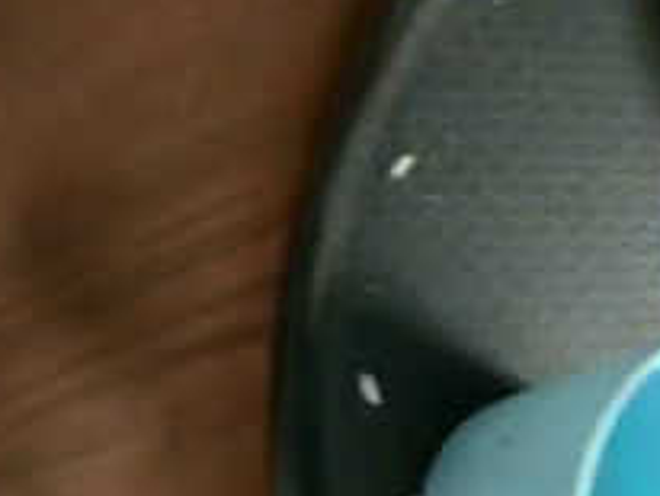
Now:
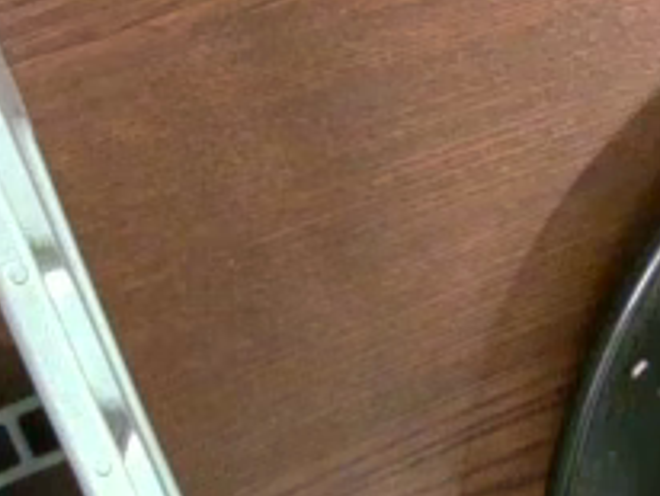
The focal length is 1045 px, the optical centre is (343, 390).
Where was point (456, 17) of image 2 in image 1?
out of view
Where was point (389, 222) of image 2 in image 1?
out of view
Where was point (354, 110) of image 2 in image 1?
out of view
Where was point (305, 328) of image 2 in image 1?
out of view
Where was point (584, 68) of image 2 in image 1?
out of view
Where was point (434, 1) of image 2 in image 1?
out of view
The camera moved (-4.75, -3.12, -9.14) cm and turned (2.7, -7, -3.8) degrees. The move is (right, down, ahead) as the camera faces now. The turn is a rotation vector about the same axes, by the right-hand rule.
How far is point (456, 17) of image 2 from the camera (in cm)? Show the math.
In image 1: out of view, so can't triangulate
Depth by eye ≈ 30.4 cm
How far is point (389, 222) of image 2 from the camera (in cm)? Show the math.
In image 1: out of view, so can't triangulate
Depth by eye ≈ 30.8 cm
